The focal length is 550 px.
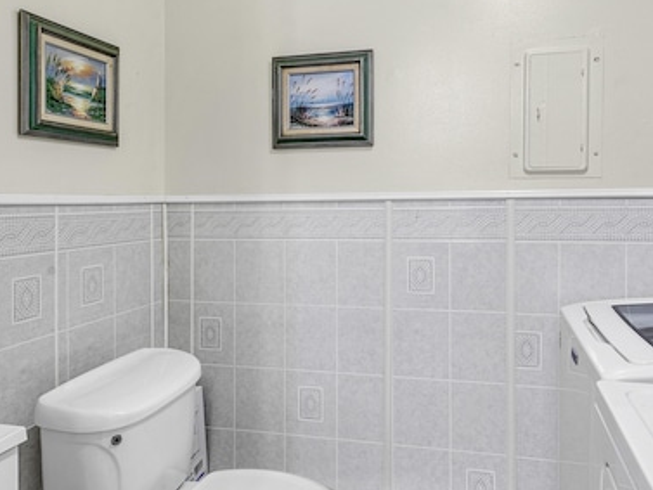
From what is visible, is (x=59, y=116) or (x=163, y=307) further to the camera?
(x=163, y=307)

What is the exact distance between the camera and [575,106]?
5.53 feet

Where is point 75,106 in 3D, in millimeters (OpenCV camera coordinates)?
(-763, -427, 1714)

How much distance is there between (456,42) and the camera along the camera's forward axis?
1.78 m

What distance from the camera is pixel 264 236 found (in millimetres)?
2015

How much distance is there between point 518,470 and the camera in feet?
5.89

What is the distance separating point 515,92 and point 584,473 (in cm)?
113

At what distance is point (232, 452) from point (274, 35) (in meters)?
1.54

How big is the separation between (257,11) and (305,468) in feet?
5.45

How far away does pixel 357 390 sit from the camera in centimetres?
194

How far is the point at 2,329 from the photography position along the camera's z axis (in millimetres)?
1500

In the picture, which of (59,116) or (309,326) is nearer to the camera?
(59,116)

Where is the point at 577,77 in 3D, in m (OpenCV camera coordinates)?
(0.80, -0.54, 1.67)

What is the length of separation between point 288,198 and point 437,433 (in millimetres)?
954

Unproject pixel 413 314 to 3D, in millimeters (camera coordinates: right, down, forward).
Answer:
(299, 233, 1873)

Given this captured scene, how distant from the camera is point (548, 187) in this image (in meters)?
1.73

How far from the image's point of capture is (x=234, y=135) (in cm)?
204

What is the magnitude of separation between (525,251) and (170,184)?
1.32 m

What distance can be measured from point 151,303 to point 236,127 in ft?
2.37

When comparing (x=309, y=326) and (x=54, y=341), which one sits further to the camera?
(x=309, y=326)

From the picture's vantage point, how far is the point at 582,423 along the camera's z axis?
1.23 meters
